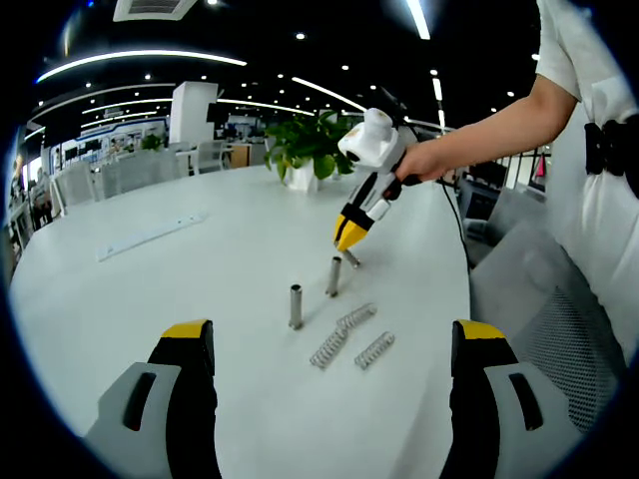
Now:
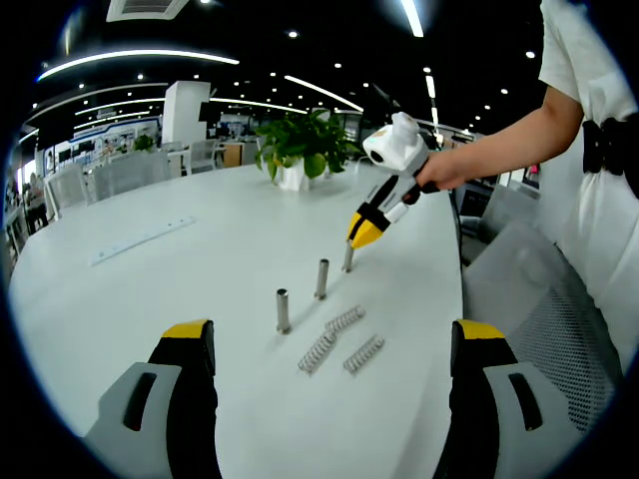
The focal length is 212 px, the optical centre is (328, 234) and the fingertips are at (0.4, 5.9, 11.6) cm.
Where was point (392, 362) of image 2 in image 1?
[402, 359]
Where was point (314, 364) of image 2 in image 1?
[326, 359]
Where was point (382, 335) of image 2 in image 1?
[393, 332]
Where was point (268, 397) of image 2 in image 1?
[278, 393]
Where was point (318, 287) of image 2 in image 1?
[329, 285]
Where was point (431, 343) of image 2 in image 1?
[437, 341]
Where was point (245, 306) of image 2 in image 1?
[255, 303]
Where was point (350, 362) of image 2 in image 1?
[362, 358]
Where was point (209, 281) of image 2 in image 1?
[217, 279]
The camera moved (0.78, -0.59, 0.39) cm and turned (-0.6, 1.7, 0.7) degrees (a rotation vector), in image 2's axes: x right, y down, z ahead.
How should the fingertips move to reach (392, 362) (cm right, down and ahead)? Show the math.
In image 1: (402, 359)
Lens distortion: too large to triangulate
Estimated depth: about 19.1 cm
Right of the camera: about 7.0 cm
Down from the camera: about 13.9 cm
From the fingertips = (right, down, depth) - fingertips = (7.0, 13.9, 19.1) - (0.4, 5.9, 11.6) = (6.6, 8.0, 7.5) cm
Would the fingertips close on that exact spot? no
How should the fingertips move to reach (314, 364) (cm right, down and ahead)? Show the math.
In image 1: (326, 359)
Lens distortion: too large to triangulate
Estimated depth: about 18.5 cm
Right of the camera: about -1.5 cm
Down from the camera: about 13.2 cm
From the fingertips = (right, down, depth) - fingertips = (-1.5, 13.2, 18.5) - (0.4, 5.9, 11.6) = (-1.9, 7.3, 6.9) cm
Would the fingertips close on that exact spot? no
